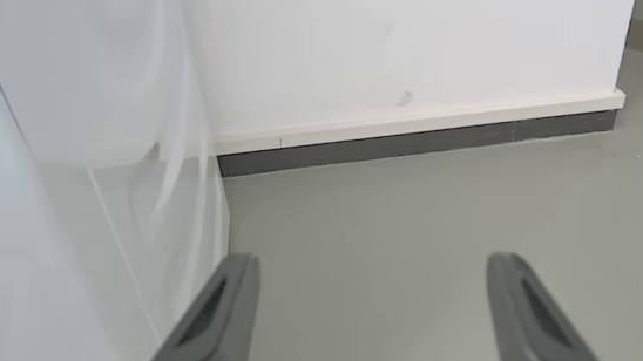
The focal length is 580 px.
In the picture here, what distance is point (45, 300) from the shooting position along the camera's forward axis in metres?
0.33

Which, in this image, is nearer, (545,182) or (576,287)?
(576,287)

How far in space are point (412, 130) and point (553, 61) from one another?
9.68 inches

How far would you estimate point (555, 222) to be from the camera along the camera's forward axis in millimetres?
812

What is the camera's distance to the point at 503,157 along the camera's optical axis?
0.96 metres

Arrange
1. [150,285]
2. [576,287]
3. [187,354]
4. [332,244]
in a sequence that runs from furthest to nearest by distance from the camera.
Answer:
[332,244], [576,287], [150,285], [187,354]

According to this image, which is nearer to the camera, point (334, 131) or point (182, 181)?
point (182, 181)

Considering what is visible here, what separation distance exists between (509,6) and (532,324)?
33.85 inches

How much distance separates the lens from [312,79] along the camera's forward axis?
91.2 cm

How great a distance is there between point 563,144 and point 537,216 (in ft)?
0.69

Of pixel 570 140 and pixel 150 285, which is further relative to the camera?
pixel 570 140

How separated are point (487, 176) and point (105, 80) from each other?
2.178 feet

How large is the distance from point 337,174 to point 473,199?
23.4 cm

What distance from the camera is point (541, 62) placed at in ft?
3.00

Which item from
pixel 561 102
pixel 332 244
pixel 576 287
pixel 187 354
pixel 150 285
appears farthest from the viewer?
pixel 561 102

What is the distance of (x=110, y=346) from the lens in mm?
356

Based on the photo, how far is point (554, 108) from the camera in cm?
94.1

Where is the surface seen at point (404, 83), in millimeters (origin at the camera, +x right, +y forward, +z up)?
(130, 922, 152)

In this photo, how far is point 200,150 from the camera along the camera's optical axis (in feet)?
2.47

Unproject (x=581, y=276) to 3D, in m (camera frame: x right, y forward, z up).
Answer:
(0.336, 0.720, -0.123)

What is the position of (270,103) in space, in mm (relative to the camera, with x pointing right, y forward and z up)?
(-79, 932, 120)

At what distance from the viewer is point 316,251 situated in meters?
0.82

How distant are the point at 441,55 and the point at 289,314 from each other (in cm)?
45.9
